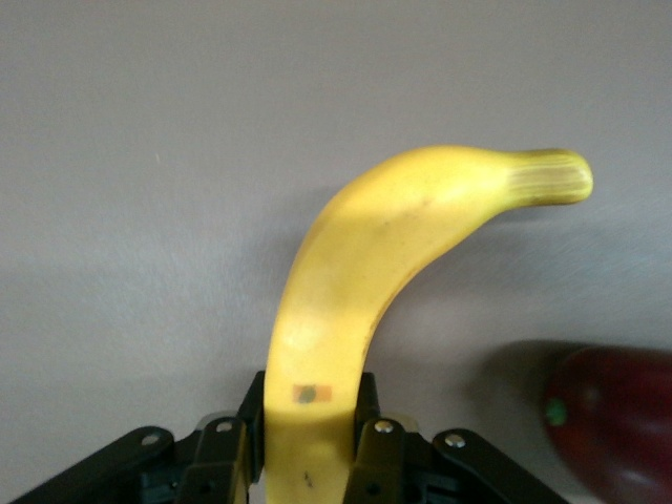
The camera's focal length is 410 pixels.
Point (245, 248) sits 18.7 cm from the camera.
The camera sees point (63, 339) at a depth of 18.9 cm.
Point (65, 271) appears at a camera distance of 18.9 cm.
